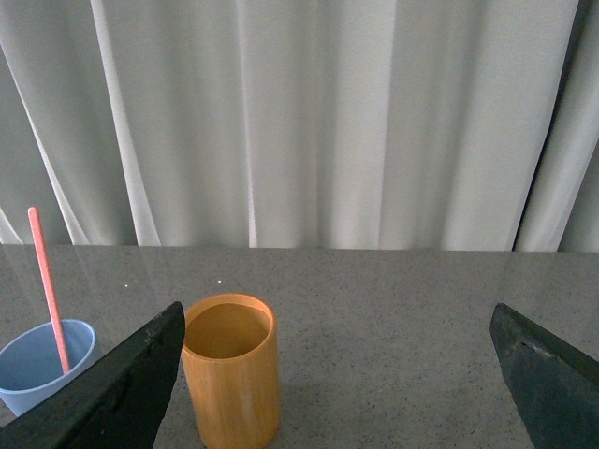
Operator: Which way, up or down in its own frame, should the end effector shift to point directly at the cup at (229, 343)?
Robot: Down
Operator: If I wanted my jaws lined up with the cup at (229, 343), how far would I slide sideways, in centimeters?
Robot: Left by 7.6 centimeters
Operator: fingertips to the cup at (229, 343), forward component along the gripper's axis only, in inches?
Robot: 7.0 inches
